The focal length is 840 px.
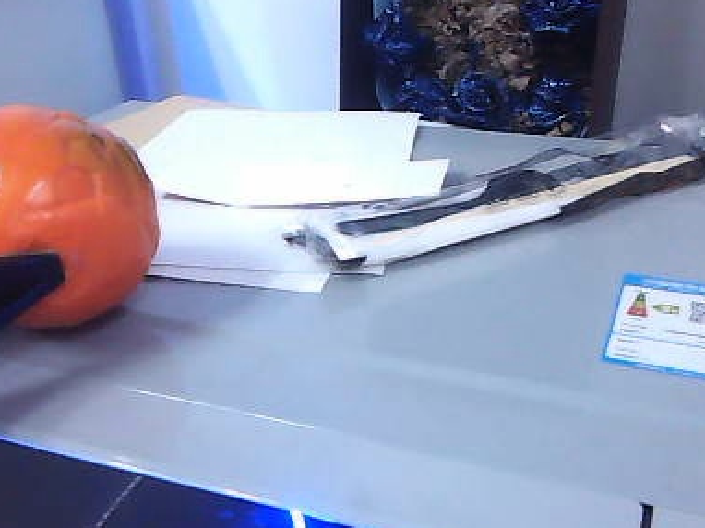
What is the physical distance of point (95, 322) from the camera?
0.31m

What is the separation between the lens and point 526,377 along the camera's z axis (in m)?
0.27

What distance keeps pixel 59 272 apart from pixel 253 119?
25.7 cm

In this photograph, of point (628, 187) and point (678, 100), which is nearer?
point (628, 187)

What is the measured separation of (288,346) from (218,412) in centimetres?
4.0

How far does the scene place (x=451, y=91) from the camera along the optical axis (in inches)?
25.85

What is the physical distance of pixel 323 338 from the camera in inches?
11.64

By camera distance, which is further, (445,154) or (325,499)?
(445,154)

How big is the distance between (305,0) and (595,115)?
34.0 cm

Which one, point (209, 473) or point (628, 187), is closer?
point (209, 473)

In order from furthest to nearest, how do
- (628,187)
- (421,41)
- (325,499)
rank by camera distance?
(421,41)
(628,187)
(325,499)

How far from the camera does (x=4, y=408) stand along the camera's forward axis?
0.27 m

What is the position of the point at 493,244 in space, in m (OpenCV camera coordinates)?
(0.060, -0.008, 0.353)

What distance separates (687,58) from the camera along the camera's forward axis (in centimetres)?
71.3

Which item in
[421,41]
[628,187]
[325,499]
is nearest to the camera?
[325,499]

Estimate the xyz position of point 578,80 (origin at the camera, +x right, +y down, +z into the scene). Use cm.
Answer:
(16.8, -13.7, 61.8)

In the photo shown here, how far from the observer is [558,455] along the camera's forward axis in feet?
0.78

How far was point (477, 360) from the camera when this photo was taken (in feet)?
0.91

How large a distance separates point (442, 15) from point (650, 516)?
50.9 cm

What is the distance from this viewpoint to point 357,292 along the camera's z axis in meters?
0.32

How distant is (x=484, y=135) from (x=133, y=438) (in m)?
0.29

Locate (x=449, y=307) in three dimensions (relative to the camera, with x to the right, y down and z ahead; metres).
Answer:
(0.036, 0.016, 0.309)

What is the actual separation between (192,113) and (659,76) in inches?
16.86
